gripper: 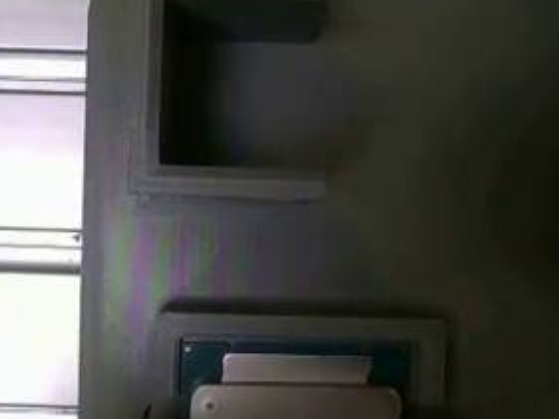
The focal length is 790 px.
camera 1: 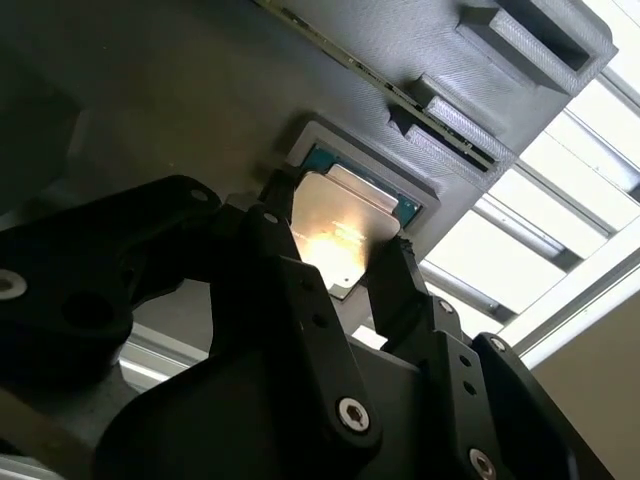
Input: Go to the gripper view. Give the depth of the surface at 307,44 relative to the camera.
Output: 167 mm
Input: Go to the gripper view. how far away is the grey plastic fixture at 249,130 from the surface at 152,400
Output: 60 mm
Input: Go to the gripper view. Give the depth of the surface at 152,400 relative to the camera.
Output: 161 mm
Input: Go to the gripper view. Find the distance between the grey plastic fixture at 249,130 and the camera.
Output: 166 mm
